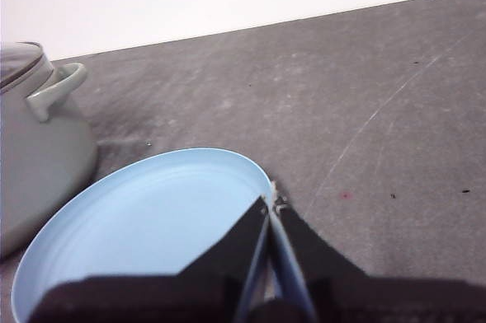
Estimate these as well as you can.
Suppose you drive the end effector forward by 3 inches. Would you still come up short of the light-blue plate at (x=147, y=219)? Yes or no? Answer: yes
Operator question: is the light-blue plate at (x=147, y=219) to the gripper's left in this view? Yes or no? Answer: yes
